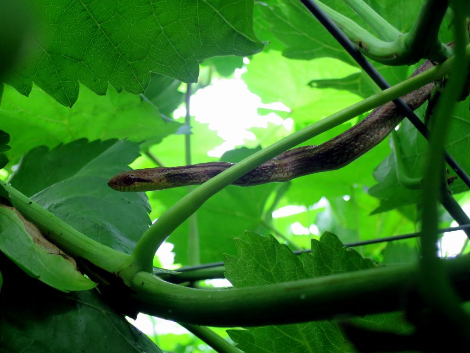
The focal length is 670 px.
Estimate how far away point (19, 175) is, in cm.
43.3
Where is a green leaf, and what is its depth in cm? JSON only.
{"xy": [86, 189], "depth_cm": 40.3}
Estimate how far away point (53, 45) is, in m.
0.358
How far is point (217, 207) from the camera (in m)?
0.597
